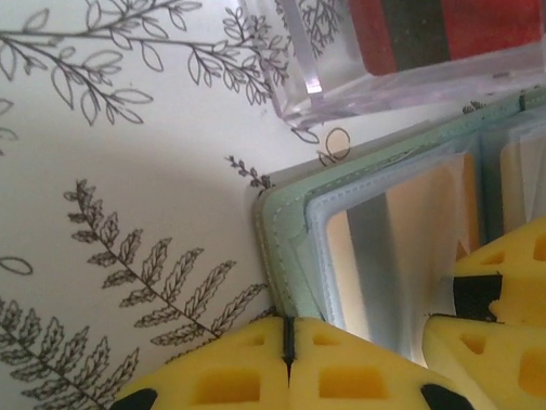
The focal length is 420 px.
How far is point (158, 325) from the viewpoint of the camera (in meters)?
0.082

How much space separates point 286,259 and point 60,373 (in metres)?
0.046

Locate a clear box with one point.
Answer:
[298, 54]

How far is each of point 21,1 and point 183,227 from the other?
45 mm

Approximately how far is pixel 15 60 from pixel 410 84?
0.223 ft

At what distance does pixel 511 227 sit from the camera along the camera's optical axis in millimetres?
126

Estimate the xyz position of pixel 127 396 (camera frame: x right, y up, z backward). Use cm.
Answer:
(-2.1, -2.8, -6.2)

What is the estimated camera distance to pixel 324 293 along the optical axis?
0.320ft

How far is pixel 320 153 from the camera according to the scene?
0.314ft

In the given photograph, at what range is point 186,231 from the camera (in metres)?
0.082

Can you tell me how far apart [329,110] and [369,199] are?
0.079ft

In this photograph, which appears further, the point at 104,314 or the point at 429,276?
the point at 429,276

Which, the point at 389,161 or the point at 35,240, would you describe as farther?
the point at 389,161

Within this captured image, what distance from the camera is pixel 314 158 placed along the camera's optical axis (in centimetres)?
9.5

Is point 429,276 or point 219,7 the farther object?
point 429,276

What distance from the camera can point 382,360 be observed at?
7.1cm

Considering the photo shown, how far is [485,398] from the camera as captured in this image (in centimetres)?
7.8

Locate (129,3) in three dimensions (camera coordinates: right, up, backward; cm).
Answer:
(-2.4, 3.4, -7.0)
